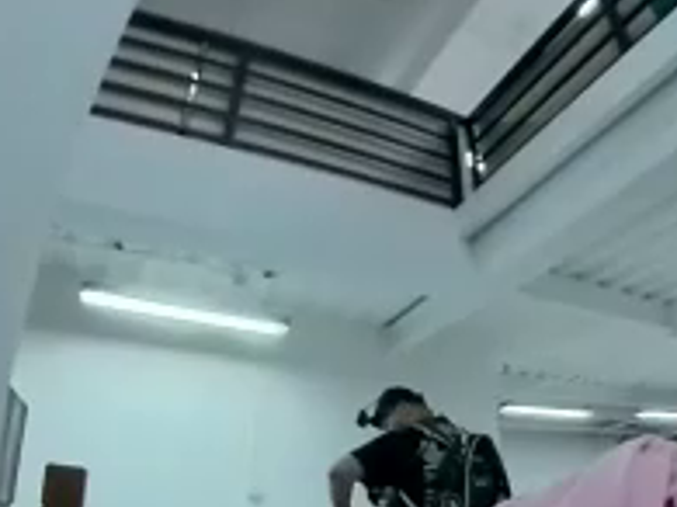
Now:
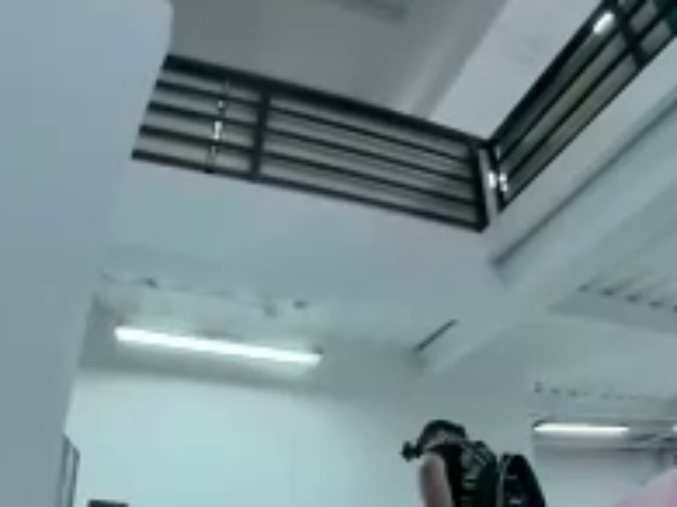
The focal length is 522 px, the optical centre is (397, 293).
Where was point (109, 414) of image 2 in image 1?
[65, 376]
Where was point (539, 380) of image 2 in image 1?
[507, 361]
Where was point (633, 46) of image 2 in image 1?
[618, 31]
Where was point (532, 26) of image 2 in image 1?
[519, 5]
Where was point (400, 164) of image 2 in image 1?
[378, 137]
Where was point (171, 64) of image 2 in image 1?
[143, 20]
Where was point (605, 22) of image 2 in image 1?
[591, 5]
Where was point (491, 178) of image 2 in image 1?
[468, 156]
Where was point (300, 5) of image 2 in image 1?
out of view
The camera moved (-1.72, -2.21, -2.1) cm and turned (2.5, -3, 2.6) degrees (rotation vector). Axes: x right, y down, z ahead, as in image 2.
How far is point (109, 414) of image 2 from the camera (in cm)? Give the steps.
In image 1: (65, 376)
Lens distortion: too large to triangulate
Estimated depth ≈ 302.8 cm
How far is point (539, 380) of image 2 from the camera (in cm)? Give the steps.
In image 1: (507, 361)
Lens distortion: small
With the camera's turn undone = (507, 361) rotated by (-2.5, 3, -2.6) degrees = (540, 380)
Shift in x = 540 - 539 = 1 px, too small to triangulate
Estimated depth ≈ 514.5 cm
